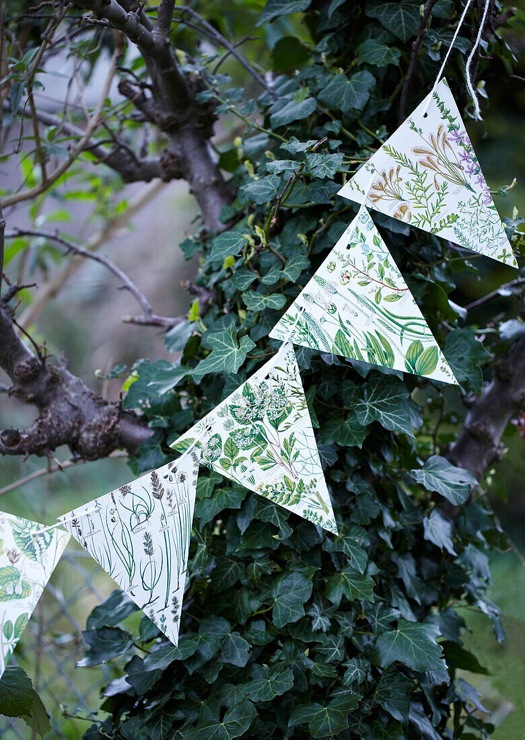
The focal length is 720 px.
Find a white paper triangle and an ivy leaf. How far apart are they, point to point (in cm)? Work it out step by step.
White paper triangle: at (145, 537), depth: about 61.3 cm
Ivy leaf: at (445, 479), depth: about 72.8 cm
Gap across the image: about 28.6 cm
Depth gap = 72.8 - 61.3 = 11.5 cm
Straight-line distance = sqrt(gap across the image^2 + depth gap^2) = sqrt(28.6^2 + 11.5^2) = 30.8 cm
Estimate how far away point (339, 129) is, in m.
0.73
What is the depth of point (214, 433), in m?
0.62
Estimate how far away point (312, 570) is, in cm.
67.4
